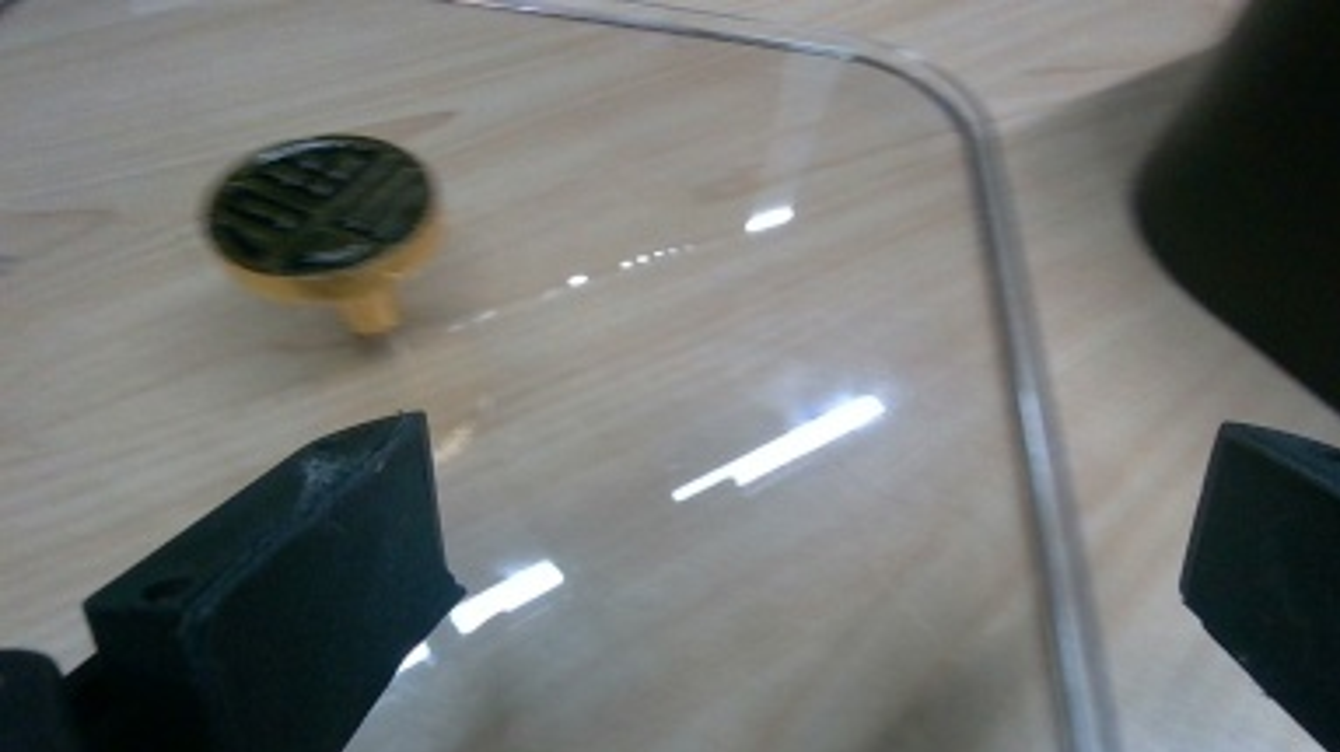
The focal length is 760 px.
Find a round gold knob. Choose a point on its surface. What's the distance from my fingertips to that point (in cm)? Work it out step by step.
Where the fingertips would meet: at (806, 470), depth ≈ 11.4 cm
Round gold knob: at (323, 215), depth ≈ 11.2 cm
Ahead = object depth − fingertip depth = 11.2 − 11.4 = -0.2 cm
Right of the fingertips ≈ -7.1 cm
Down from the fingertips ≈ -3.8 cm
Straight-line distance = √(ahead² + right² + down²) = √((-0.2)² + (-7.1)² + (-3.8)²) = 8.1 cm
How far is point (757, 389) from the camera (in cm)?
14.4
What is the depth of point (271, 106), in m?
0.176
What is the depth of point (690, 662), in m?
0.114
